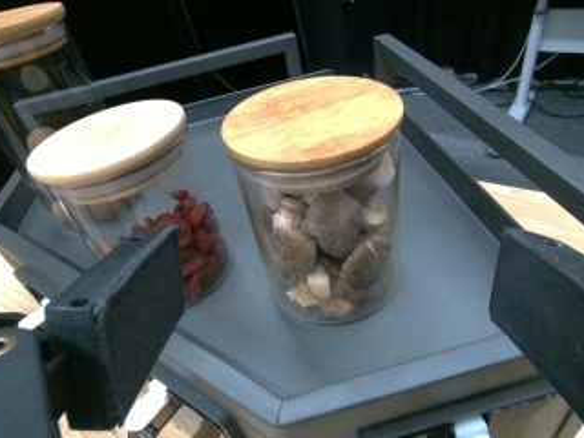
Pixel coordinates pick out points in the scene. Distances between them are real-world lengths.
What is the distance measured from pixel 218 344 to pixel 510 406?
122mm

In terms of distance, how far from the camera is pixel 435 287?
184 millimetres

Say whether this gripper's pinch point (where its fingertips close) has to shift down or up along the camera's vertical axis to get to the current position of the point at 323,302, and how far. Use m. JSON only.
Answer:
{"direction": "down", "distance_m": 0.029}

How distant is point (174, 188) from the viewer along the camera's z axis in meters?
0.171

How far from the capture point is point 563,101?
1.607 meters

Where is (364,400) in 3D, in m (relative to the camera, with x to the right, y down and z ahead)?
(0.024, 0.060, 0.131)

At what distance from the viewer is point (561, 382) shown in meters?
0.073

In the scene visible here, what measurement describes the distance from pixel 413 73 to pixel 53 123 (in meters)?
0.215

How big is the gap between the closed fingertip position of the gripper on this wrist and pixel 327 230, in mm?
32

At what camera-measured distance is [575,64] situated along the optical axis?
1.654 m

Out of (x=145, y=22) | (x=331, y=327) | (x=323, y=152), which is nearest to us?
(x=323, y=152)

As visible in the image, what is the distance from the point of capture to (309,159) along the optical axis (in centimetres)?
12.3

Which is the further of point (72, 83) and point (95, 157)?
point (72, 83)

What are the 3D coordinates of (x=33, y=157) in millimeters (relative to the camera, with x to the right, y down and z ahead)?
(-107, -25, 167)

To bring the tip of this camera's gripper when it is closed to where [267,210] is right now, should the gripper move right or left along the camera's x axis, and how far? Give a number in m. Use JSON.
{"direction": "left", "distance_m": 0.021}

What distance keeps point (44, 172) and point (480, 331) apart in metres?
0.186

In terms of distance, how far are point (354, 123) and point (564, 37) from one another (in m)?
1.697

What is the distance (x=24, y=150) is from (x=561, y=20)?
5.631ft

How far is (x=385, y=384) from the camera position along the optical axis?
0.437ft

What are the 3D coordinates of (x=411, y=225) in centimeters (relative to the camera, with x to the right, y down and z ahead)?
(6.6, 0.4, 21.8)

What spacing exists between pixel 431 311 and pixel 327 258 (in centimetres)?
5.9

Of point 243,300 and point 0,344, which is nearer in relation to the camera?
point 0,344

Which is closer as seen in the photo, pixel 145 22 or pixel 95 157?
pixel 95 157

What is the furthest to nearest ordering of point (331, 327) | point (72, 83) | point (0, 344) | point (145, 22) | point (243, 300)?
point (145, 22), point (72, 83), point (243, 300), point (331, 327), point (0, 344)

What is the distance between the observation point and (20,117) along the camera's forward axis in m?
0.216

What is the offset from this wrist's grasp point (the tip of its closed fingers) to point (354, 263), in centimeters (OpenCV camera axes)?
(1.3, 1.1, 4.5)

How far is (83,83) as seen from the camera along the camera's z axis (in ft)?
0.760
